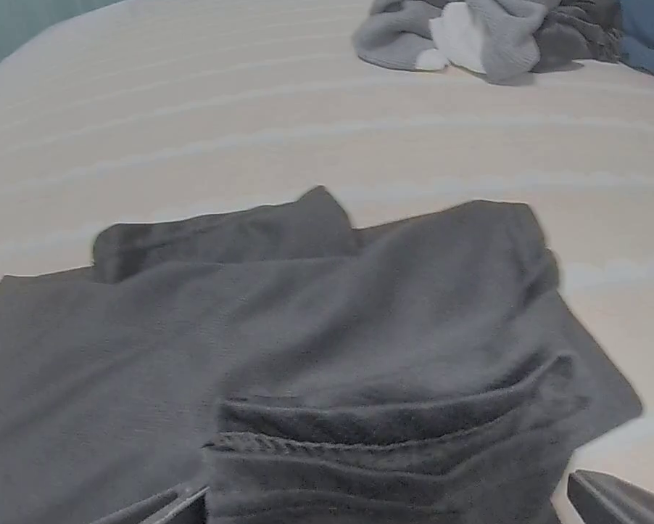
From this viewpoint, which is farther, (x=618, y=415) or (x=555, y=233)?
(x=555, y=233)

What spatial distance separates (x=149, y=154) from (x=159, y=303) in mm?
166

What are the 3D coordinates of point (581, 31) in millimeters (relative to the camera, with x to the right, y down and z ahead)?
(268, -262, 321)

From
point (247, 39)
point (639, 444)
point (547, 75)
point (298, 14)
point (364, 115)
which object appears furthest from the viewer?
point (298, 14)

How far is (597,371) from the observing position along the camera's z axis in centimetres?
12.2

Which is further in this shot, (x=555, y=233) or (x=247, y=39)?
(x=247, y=39)

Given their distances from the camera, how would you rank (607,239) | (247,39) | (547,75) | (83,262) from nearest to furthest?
1. (607,239)
2. (83,262)
3. (547,75)
4. (247,39)

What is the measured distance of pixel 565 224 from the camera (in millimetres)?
183

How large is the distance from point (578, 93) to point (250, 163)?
29.7 cm

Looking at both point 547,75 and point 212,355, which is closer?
point 212,355

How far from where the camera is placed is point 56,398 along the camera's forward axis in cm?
13.9

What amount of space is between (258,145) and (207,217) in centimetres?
8.6

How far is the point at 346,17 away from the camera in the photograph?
1.558ft

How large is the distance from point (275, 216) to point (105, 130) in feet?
0.822

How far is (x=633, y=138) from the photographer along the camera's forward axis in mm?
235

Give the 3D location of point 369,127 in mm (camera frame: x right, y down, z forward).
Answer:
(29, -96, 263)

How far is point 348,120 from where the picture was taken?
27.2cm

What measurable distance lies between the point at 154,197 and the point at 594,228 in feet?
0.889

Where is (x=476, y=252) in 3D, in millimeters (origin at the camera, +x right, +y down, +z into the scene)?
(64, -5, 153)

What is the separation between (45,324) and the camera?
6.52 inches

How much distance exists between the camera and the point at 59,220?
24.4cm

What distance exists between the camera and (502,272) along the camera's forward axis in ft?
0.477

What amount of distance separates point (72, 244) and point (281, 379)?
182mm
